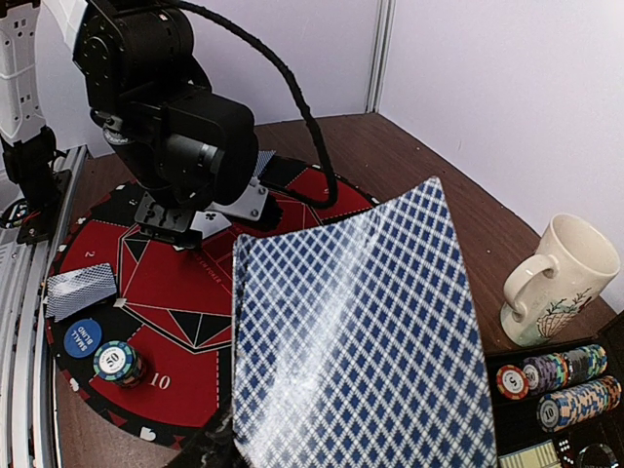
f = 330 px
The range from the camera to the surface at (x=112, y=191) is 47.2 cm.
The camera sees the surface at (x=229, y=43) at a depth of 60.1 cm.
Depth-wise, of the surface at (x=330, y=82) and the surface at (x=199, y=148), the nearer is the surface at (x=199, y=148).
From the surface at (x=330, y=82) to the surface at (x=229, y=43) it is 27.0 cm.
Looking through the camera, the surface at (x=198, y=411) is about 24.6 cm away.
The z-distance from the camera to the surface at (x=332, y=394) is 6.6 cm.
